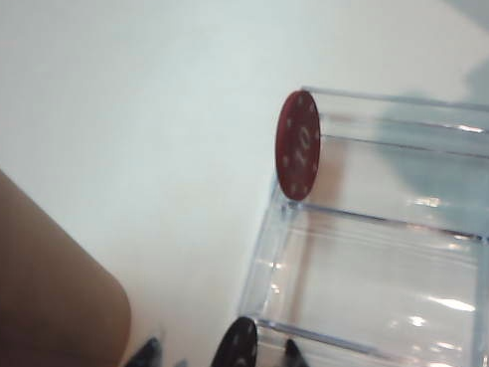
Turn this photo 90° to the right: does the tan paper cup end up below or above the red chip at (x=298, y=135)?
above
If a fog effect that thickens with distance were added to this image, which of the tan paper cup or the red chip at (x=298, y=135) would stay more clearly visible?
the tan paper cup
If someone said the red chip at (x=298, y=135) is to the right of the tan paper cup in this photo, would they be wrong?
no
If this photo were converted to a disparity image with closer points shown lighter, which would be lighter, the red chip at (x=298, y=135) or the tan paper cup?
the tan paper cup
